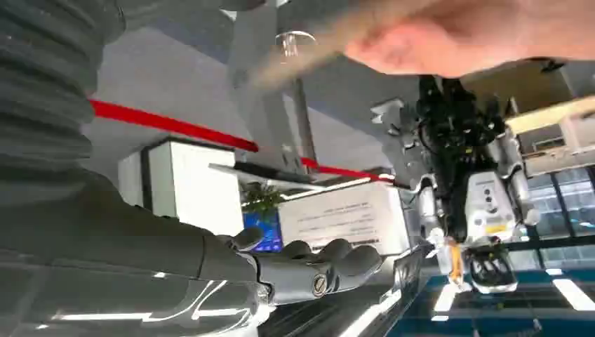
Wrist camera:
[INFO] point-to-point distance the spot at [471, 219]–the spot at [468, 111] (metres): 0.64
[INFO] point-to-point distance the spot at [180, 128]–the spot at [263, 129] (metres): 0.36
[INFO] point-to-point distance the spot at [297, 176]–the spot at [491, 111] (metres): 1.34
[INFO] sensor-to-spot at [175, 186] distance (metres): 3.18
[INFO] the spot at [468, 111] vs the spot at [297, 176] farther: spot at [468, 111]
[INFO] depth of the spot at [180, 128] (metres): 1.05
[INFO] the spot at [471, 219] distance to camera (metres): 1.58
